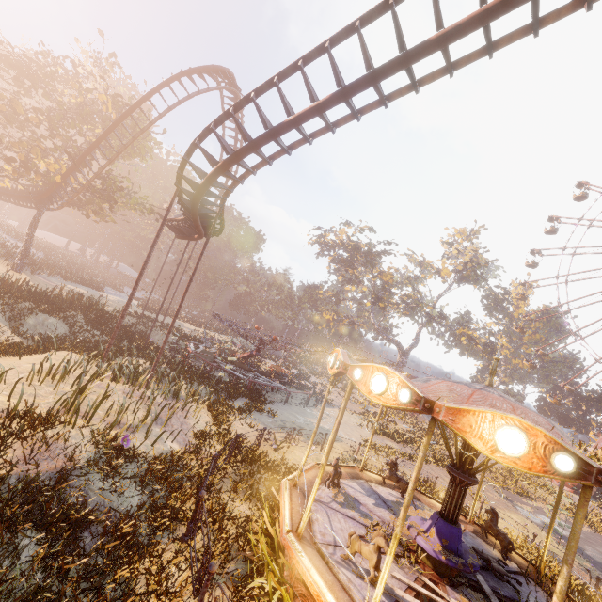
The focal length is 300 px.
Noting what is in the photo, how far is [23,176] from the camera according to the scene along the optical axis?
1001 inches

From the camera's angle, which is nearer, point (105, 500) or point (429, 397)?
point (429, 397)

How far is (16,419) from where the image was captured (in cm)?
746

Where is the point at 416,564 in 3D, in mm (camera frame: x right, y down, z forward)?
(2600, 5954, 6793)

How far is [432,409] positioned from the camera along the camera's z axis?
4.69 m

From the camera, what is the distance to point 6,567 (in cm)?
456

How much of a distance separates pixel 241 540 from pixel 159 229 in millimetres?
12403

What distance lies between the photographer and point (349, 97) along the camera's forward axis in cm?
870

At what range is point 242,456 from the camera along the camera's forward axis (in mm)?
10984

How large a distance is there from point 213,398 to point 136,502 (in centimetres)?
1070

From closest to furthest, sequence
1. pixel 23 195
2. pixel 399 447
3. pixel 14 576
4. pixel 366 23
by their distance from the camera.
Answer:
pixel 14 576
pixel 366 23
pixel 399 447
pixel 23 195

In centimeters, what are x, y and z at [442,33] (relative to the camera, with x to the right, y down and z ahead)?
(334, -632, 711)

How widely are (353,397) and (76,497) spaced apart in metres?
34.1

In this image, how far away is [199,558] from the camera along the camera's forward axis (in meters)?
6.94

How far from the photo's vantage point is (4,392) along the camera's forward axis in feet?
28.7

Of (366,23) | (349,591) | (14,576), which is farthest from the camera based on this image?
(366,23)

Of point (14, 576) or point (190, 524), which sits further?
point (190, 524)

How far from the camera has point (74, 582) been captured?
5.12 m

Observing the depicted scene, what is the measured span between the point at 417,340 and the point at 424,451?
56856 mm

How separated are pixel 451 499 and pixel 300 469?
3748 millimetres

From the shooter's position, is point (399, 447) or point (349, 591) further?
point (399, 447)

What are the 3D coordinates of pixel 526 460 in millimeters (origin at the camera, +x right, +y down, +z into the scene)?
(2988, 2115, 3992)

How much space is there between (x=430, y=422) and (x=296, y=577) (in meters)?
4.25
